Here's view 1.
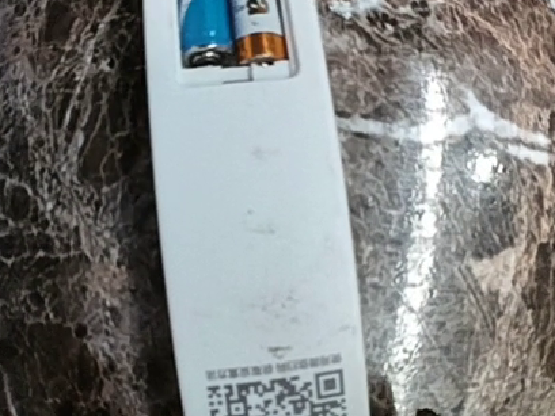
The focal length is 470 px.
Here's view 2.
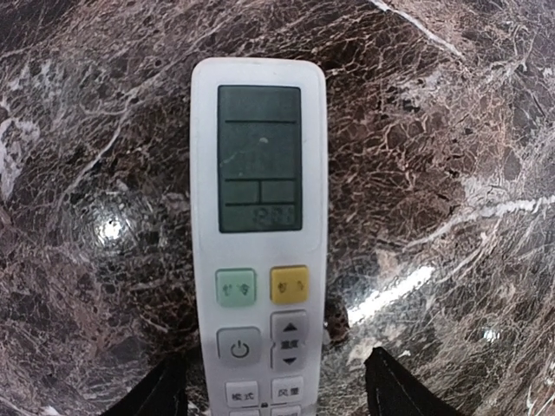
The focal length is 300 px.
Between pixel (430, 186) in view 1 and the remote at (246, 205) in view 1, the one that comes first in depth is the remote at (246, 205) in view 1.
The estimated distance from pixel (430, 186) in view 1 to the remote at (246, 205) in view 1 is 0.051 metres.
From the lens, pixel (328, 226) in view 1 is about 0.085 metres away.
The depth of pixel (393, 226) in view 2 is 0.102 metres.
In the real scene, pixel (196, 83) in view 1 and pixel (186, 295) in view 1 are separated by 0.039 metres, point to point.
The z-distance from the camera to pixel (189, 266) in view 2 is 0.092 metres.
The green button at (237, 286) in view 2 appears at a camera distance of 0.075 metres.
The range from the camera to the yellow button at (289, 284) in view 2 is 0.077 metres.
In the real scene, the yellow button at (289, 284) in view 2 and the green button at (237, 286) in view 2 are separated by 0.014 metres, point to point.
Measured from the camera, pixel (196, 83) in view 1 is 0.085 metres away.
